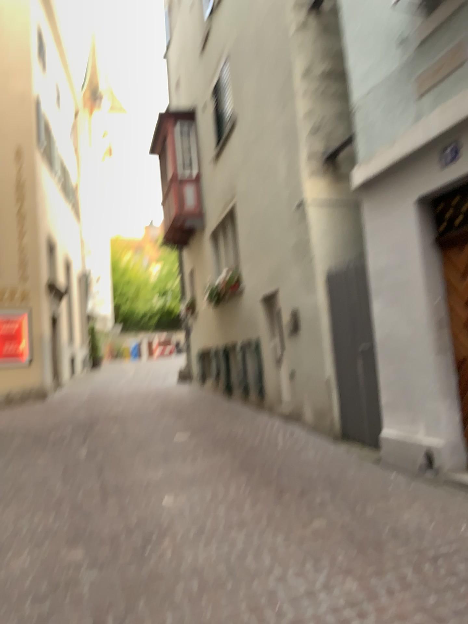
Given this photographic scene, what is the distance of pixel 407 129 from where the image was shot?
455 cm

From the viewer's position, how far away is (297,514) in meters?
3.89

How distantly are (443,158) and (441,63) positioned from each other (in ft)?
2.46

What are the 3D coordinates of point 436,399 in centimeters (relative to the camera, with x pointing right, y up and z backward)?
(170, -76, -445)

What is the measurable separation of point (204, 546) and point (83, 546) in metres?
0.86

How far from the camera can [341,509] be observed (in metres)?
3.91

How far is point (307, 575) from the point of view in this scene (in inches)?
117

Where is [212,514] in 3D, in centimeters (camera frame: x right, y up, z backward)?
(-18, -157, -405)

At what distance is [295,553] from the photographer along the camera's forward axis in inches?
128

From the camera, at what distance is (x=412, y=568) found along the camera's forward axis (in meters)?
2.94

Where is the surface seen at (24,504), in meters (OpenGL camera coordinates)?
(-1.80, -1.66, -4.50)

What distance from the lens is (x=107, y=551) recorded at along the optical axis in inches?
139

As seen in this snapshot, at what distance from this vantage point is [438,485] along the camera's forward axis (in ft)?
14.1

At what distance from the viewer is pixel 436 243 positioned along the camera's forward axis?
4555mm
